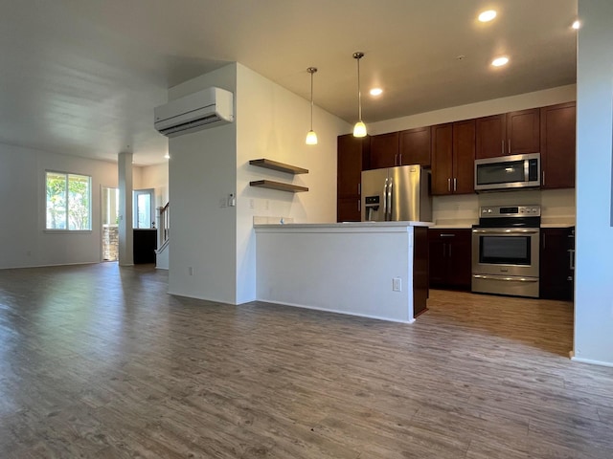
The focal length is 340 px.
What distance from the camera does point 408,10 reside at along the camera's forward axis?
2.99 m

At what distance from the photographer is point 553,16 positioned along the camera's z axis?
3.06 metres

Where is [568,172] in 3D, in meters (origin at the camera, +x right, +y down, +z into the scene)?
(3.32, -0.72, 4.33)

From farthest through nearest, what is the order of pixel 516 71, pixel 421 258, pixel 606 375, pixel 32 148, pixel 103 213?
1. pixel 103 213
2. pixel 32 148
3. pixel 516 71
4. pixel 421 258
5. pixel 606 375

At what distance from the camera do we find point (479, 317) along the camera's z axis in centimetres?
341

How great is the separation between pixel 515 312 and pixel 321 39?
11.5ft

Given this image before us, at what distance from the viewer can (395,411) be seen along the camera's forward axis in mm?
1646

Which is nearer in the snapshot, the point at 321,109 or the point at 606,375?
the point at 606,375

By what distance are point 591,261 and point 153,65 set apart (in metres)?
4.57

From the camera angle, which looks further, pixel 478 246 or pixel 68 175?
pixel 68 175

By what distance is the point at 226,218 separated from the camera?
4.06m

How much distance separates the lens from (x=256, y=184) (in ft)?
13.5

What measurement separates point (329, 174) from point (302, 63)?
2081mm

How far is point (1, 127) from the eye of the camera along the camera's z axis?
636cm

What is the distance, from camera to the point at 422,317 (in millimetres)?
3406

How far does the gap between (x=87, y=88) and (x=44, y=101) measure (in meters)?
1.02

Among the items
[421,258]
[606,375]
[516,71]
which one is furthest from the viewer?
[516,71]

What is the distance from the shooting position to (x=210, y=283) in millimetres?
4258

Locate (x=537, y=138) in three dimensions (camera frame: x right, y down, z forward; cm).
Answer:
(303, -120, 448)

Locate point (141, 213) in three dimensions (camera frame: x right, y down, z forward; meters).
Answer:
(-5.22, -0.50, 10.80)

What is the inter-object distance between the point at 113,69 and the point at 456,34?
3856 millimetres

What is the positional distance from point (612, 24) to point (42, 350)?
4.46m

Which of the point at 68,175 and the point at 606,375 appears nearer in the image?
the point at 606,375
